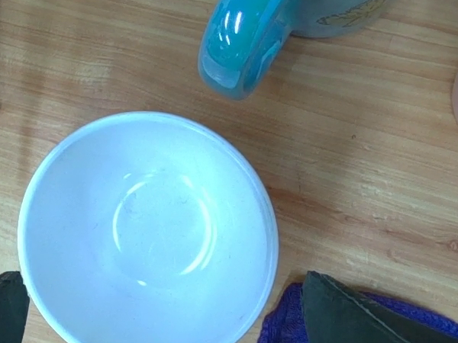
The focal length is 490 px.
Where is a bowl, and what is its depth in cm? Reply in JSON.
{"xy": [149, 242], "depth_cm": 26.5}
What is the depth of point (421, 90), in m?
0.239
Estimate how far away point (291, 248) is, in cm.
26.2
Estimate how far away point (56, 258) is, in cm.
24.2
